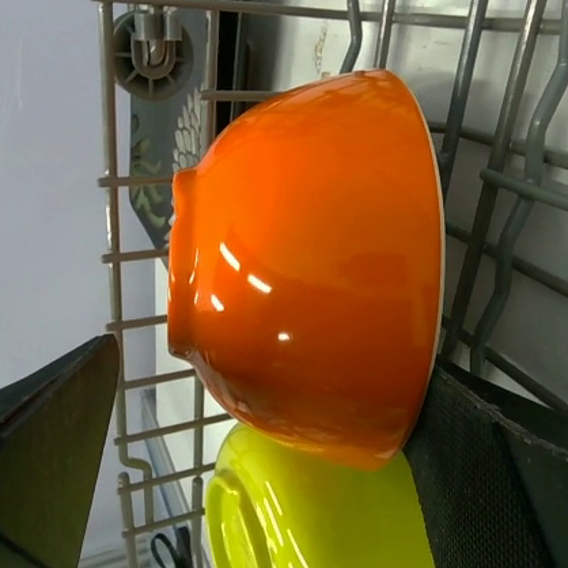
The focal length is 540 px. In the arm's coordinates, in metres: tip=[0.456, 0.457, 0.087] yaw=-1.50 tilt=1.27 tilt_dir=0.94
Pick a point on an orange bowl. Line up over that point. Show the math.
Orange bowl: at (313, 254)
Where the gripper would land: (434, 302)
Offset right in the image: about 0.042 m (measured in the arm's xy plane; from this camera angle, the point appears left of the landing spot)
Offset up in the image: about 0.028 m
Image right, in the arm's axes = (cos(yaw), sin(yaw)) = (cos(-1.50), sin(-1.50)) = (0.071, -0.997)
Image up, in the arm's axes = (-sin(yaw), cos(yaw)) = (0.997, 0.071)
Move = offset right * image right + offset up * image up = 0.042 * (0.071, -0.997) + 0.028 * (0.997, 0.071) = (0.031, -0.040) m
Goal = tip + move = (0.456, 0.457) + (0.031, -0.040) = (0.487, 0.417) m
Length of the move = sqrt(0.031^2 + (-0.040)^2) = 0.051 m
Already lined up (within 0.02 m)? 0.051 >= 0.02, so no
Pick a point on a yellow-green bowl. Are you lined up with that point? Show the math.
Yellow-green bowl: at (313, 512)
Where the gripper would land: (434, 302)
Offset right in the image: about -0.002 m
Offset up in the image: about -0.067 m
Image right, in the arm's axes = (cos(yaw), sin(yaw)) = (cos(-1.50), sin(-1.50)) = (0.071, -0.997)
Image up, in the arm's axes = (-sin(yaw), cos(yaw)) = (0.997, 0.071)
Move = offset right * image right + offset up * image up = -0.002 * (0.071, -0.997) + (-0.067) * (0.997, 0.071) = (-0.067, -0.003) m
Goal = tip + move = (0.456, 0.457) + (-0.067, -0.003) = (0.389, 0.454) m
Length of the move = sqrt((-0.067)^2 + (-0.003)^2) = 0.067 m
Lined up (within 0.02 m)? 0.067 >= 0.02, so no
